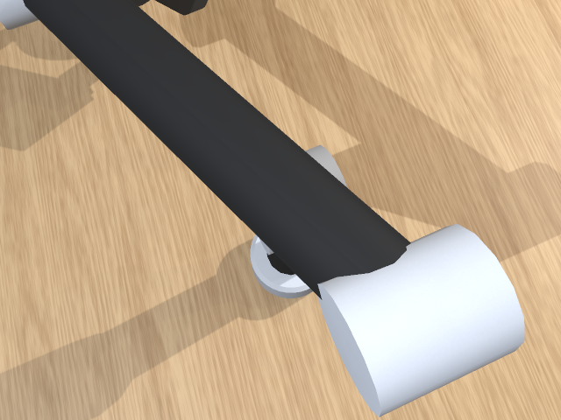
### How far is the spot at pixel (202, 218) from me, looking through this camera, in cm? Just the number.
56.9

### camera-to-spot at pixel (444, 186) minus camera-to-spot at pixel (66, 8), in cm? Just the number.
28.1

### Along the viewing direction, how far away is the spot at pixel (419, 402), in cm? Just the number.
51.1

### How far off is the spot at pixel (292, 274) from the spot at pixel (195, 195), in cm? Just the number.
13.8

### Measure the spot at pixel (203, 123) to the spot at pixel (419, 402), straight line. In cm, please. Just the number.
36.7

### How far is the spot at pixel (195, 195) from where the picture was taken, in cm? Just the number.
57.7

